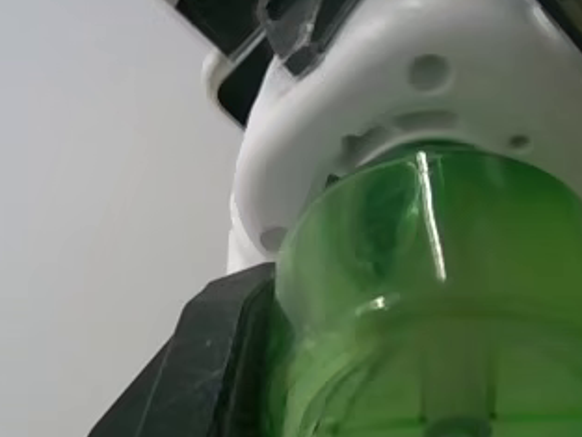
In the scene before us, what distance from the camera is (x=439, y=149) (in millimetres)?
89

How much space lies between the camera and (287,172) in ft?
0.332

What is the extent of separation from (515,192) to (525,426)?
0.083ft

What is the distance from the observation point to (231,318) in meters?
0.081

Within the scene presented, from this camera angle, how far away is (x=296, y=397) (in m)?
0.072

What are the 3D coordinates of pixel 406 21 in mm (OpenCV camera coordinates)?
(14, -24, 89)

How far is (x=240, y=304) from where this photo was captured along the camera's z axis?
8.3 cm

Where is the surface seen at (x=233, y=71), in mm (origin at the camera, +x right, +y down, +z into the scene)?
(-14, -36, 181)

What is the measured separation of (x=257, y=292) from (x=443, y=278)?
0.085 ft

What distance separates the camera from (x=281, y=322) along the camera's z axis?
7.9 centimetres

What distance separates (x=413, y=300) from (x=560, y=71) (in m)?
0.045

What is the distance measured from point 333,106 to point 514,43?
0.080ft

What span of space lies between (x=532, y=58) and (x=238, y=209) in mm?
47

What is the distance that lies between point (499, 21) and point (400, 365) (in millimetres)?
46

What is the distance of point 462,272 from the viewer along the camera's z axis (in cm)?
6.8

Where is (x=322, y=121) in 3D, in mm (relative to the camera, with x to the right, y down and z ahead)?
(4, -13, 96)

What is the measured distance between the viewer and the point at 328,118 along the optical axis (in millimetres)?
96

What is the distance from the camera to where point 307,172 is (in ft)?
0.331
